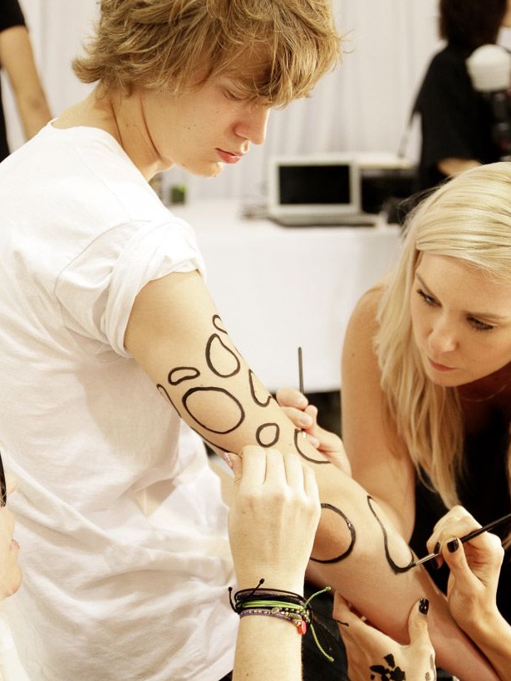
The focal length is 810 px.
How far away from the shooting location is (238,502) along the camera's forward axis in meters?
0.78

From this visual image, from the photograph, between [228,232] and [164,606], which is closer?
[164,606]

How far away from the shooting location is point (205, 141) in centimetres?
95

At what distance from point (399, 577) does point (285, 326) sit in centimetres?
186

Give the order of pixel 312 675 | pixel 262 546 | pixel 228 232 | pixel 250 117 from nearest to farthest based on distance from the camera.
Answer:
pixel 262 546 → pixel 250 117 → pixel 312 675 → pixel 228 232

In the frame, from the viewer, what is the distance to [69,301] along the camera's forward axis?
0.82 metres

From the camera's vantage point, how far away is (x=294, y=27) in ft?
2.81

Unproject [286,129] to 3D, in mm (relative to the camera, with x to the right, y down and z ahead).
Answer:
(156, -1074, 4094)

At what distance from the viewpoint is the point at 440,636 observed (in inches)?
41.6

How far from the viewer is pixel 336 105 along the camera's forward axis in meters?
4.15

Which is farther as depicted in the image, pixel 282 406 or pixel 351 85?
pixel 351 85

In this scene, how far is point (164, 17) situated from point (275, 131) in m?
3.34

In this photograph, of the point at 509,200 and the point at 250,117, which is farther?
the point at 509,200

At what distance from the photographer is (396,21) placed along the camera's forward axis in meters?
4.08

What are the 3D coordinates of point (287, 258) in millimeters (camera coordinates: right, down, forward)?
(109, -283, 2798)

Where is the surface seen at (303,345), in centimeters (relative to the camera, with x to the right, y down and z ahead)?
(17, 2, 291)

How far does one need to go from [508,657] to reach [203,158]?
28.4 inches

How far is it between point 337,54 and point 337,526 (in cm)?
56

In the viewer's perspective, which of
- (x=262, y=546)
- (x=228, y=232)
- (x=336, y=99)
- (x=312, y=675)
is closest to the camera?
(x=262, y=546)

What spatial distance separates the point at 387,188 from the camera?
119 inches

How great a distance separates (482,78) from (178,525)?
6.28 ft

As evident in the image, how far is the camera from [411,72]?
4161mm

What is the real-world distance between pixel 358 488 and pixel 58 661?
0.42m
